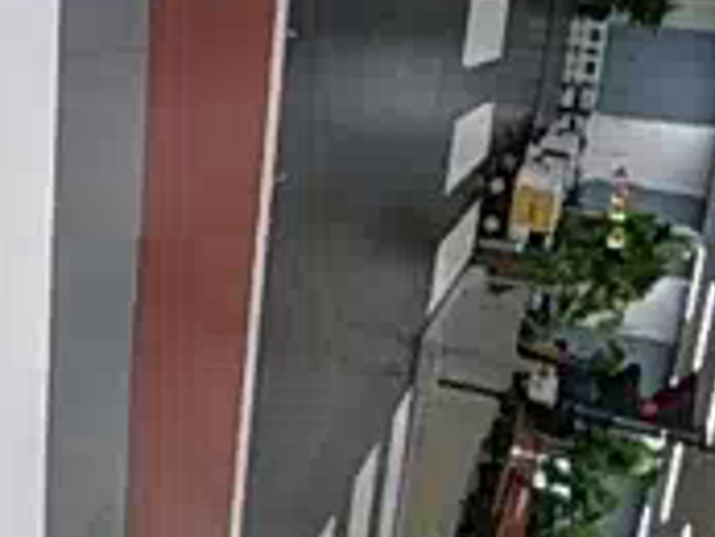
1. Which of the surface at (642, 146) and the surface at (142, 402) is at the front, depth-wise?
Between the surface at (642, 146) and the surface at (142, 402), the one more in the foreground is the surface at (142, 402).
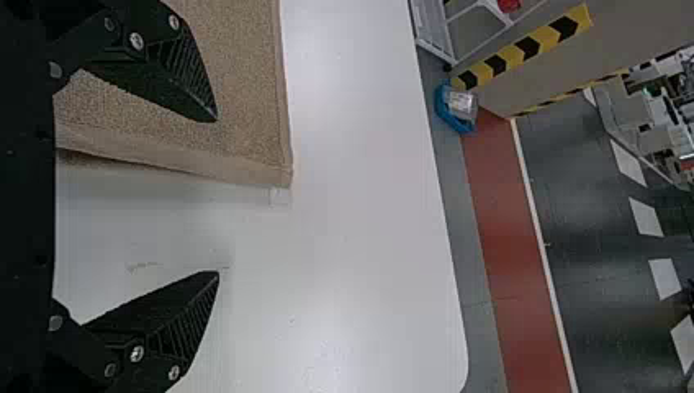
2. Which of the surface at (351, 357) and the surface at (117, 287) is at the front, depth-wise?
Between the surface at (351, 357) and the surface at (117, 287), the one more in the foreground is the surface at (117, 287).
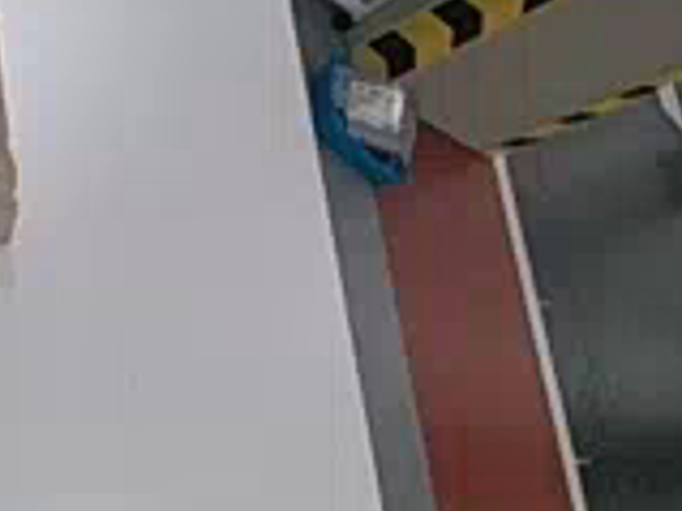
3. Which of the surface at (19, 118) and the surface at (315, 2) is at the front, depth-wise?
Between the surface at (19, 118) and the surface at (315, 2), the one more in the foreground is the surface at (19, 118).
